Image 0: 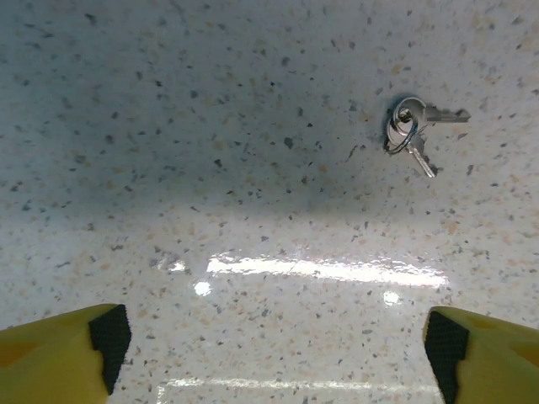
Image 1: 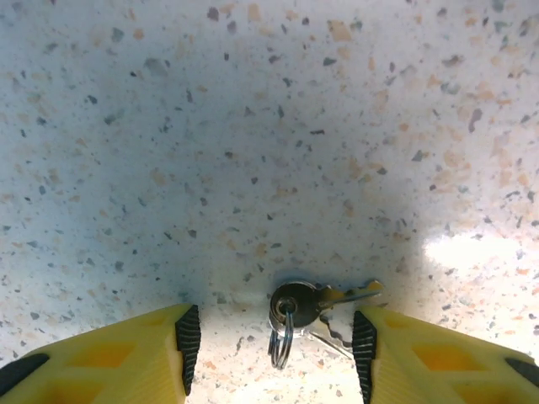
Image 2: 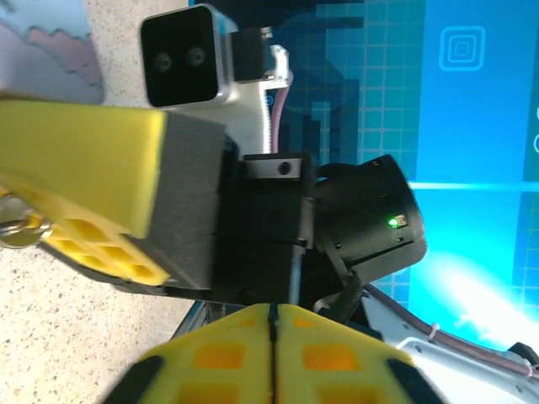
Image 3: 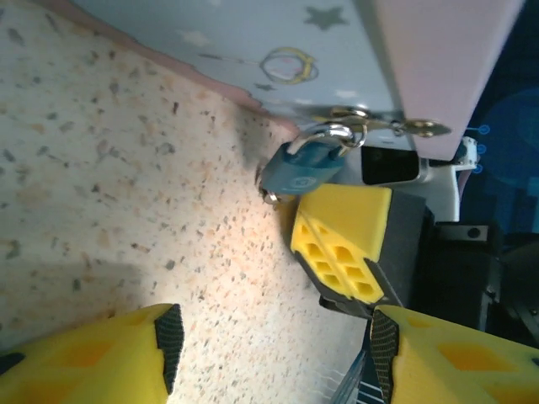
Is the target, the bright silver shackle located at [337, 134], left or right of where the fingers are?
right
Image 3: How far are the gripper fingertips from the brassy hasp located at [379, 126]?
67 millimetres
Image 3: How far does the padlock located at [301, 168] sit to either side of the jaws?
9 millimetres to the right
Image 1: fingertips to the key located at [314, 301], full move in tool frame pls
11 millimetres to the right, 9 millimetres up, 1 millimetre back
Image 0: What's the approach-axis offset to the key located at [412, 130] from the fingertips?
57 millimetres
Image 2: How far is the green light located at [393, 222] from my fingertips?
120 millimetres
